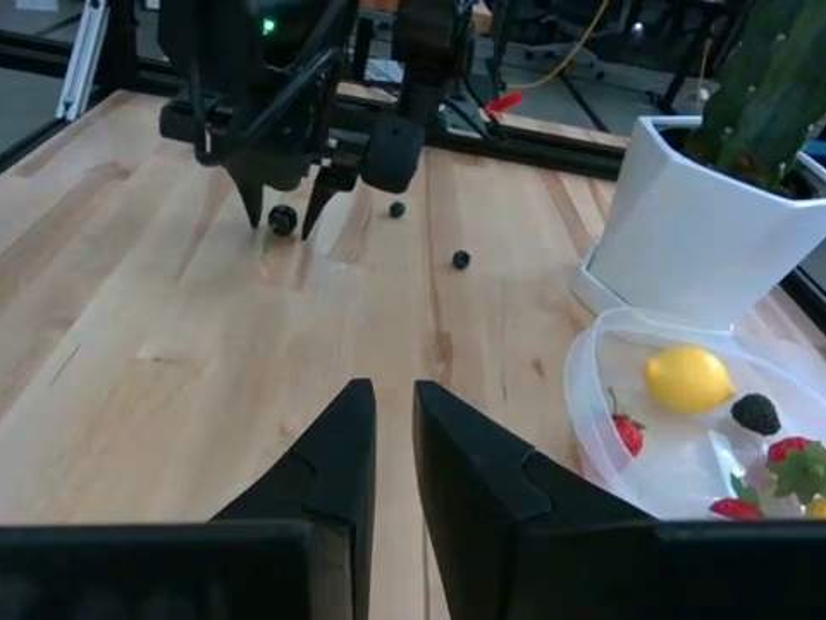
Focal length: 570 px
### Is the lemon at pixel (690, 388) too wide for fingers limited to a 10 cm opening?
nope

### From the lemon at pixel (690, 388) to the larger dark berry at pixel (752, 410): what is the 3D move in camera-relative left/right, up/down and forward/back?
right 4.5 cm, down 1.5 cm, forward 0.7 cm

